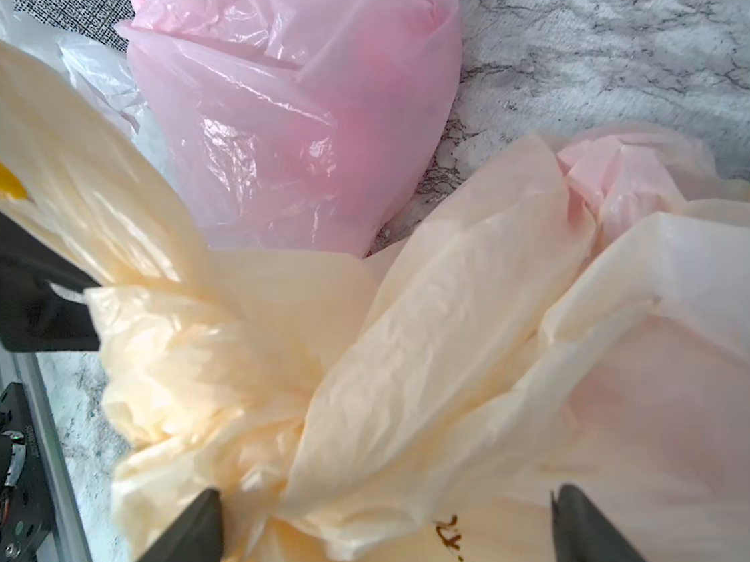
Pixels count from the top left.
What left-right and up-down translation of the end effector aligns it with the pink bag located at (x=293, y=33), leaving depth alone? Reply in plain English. The in-plane displacement between the gripper axis and the pink bag amounts to 2.4in to the left and 3.2in up.
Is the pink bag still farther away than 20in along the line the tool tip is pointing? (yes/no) No.
